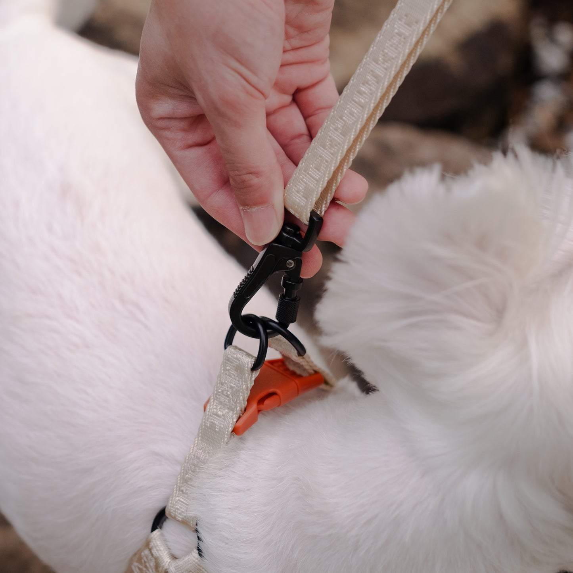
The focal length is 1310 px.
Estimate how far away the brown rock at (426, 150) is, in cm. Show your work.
Opposite edges: (367, 181), (489, 149)
True size ≈ 9.0 cm
Size in the image = √((489 - 367)² + (181 - 149)²) = 126 px
Distance from the camera = focal length × true size / size in the image = 1310 × 9.0 / 126 = 93.6 cm
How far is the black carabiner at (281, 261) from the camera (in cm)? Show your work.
Opposite edges: (285, 221), (252, 338)
True size ≈ 4.4 cm
Size in the image = √((285 - 252)² + (338 - 221)²) = 122 px
Distance from the camera = focal length × true size / size in the image = 1310 × 4.4 / 122 = 47.2 cm
